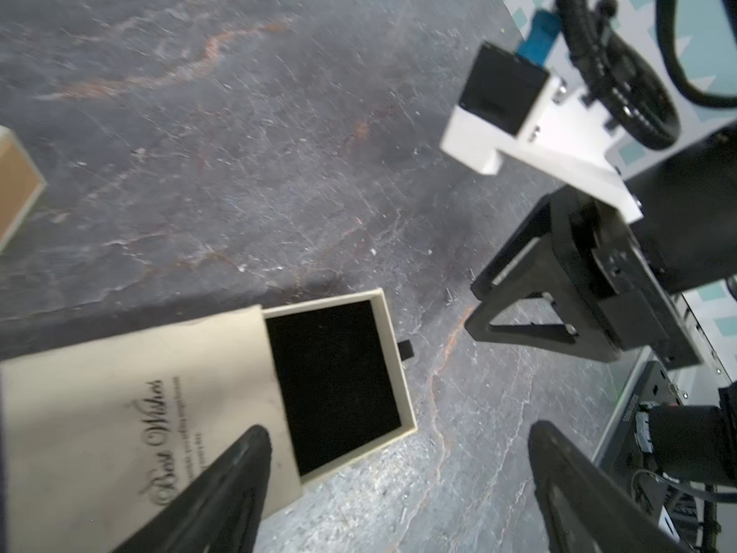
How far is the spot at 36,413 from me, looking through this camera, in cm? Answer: The camera is 10.9 cm from the spot at 36,413.
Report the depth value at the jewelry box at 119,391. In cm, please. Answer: I'd estimate 11.9 cm.
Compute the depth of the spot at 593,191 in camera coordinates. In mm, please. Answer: Estimated at 125 mm.
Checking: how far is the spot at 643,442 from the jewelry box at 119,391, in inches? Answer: roughly 15.9 in
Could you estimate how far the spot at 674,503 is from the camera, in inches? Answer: Maybe 11.3 in.
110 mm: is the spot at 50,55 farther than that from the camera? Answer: yes
